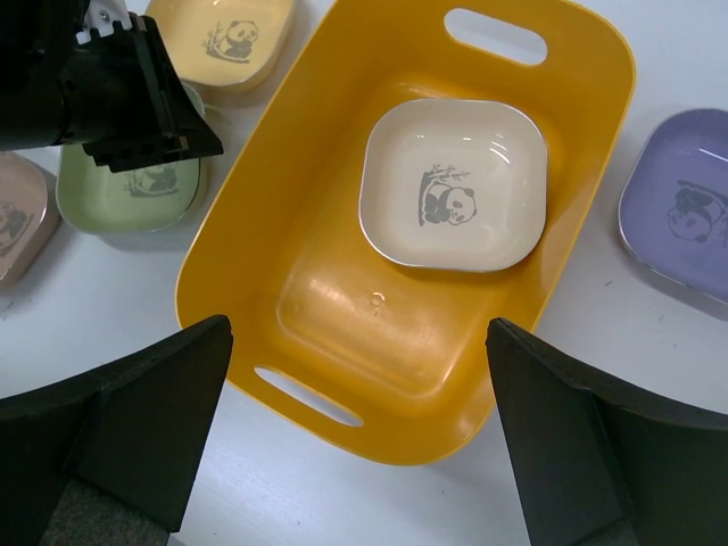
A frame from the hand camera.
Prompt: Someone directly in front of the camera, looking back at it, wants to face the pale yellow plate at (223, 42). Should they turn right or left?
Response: Right.

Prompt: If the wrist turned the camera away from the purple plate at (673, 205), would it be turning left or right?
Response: Left.

